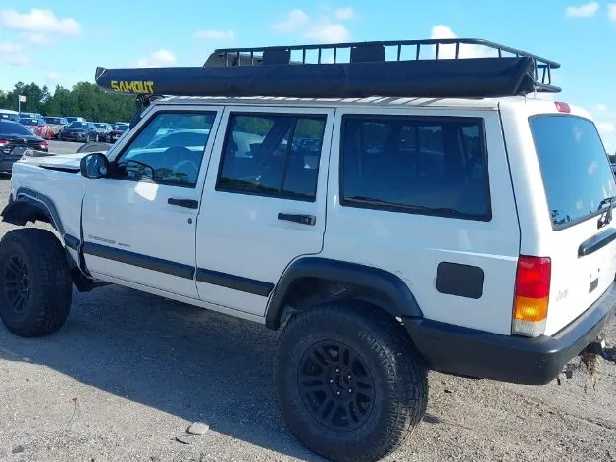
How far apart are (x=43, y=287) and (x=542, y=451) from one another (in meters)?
3.71

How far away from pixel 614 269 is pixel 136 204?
10.7 ft

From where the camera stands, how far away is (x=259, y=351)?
548 centimetres

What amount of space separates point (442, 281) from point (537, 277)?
0.45 m

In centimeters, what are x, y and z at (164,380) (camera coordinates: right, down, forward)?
(-102, 105, 481)

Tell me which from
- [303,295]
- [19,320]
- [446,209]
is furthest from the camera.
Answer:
[19,320]

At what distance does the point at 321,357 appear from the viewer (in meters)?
3.89

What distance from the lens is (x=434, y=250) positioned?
348 cm

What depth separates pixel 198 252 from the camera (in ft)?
14.6

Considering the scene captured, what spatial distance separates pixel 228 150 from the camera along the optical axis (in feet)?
14.6

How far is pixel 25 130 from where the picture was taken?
1710cm

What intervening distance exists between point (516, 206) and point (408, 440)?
63.6 inches

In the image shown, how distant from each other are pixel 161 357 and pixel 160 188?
54.6 inches

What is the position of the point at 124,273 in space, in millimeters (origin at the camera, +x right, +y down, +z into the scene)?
(-1338, 307, 4968)

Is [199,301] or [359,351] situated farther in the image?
[199,301]

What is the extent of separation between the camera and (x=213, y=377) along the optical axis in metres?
4.93

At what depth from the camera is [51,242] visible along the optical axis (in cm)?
539

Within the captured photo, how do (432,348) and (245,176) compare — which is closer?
(432,348)

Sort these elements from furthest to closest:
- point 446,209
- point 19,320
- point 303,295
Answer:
point 19,320
point 303,295
point 446,209

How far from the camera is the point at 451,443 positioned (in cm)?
404

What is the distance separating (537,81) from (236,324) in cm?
328

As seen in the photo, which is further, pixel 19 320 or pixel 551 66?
pixel 19 320

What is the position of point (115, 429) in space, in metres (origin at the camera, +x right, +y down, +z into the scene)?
(-1.14, 1.17, 4.02)
